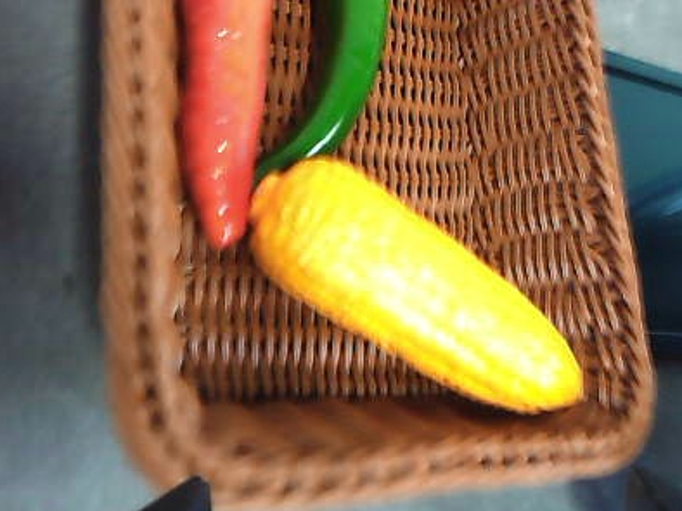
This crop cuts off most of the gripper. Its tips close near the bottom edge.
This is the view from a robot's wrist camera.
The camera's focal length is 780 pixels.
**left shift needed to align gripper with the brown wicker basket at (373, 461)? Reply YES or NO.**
YES

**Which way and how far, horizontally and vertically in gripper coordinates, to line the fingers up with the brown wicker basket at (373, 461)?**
The alignment correction needed for the brown wicker basket at (373, 461) in gripper coordinates is 0.015 m to the left and 0.053 m down.

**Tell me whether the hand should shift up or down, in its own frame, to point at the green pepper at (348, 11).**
For pointing at the green pepper at (348, 11), the required vertical shift in gripper coordinates is up.

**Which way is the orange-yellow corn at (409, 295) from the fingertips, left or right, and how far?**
0.005 m to the left, more or less.

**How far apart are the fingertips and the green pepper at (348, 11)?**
0.223 m away.

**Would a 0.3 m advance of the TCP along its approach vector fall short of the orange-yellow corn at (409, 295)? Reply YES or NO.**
NO

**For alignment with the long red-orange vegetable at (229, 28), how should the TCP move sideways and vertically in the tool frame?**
That's 0.066 m to the left and 0.065 m up.

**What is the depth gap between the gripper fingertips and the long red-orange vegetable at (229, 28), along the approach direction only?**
I'd say 0.177 m.

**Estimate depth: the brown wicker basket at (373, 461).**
Roughly 0.232 m from the viewpoint.

